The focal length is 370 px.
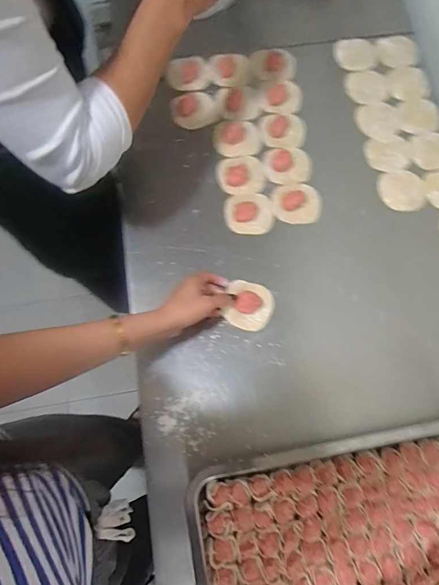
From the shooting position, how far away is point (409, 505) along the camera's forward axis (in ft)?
1.426

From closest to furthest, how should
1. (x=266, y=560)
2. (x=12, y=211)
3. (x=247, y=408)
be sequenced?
(x=266, y=560), (x=247, y=408), (x=12, y=211)

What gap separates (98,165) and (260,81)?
0.412m

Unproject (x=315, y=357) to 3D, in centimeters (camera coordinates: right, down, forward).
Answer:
(15.0, 10.1, 55.2)

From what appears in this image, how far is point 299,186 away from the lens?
0.636 m

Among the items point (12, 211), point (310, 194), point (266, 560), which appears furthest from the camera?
point (12, 211)

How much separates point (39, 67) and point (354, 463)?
0.560m

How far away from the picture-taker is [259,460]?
454mm

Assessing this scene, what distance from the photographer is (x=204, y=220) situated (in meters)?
0.629

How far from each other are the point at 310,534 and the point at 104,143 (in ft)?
1.740

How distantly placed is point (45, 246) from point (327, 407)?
645mm

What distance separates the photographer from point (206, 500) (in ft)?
1.499

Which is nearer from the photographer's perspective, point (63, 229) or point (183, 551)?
point (183, 551)

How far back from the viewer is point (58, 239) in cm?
79.0

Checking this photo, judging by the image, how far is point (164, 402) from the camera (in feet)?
1.734

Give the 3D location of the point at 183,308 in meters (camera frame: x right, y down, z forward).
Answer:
(-0.046, 0.022, 0.487)

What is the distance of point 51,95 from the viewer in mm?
391

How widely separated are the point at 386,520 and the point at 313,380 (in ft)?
0.665

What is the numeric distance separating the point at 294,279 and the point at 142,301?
241 mm

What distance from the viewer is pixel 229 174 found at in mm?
648

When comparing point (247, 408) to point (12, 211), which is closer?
point (247, 408)

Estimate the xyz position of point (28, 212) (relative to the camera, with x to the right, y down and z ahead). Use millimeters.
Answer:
(-344, -144, 712)

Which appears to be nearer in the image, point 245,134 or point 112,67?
point 112,67
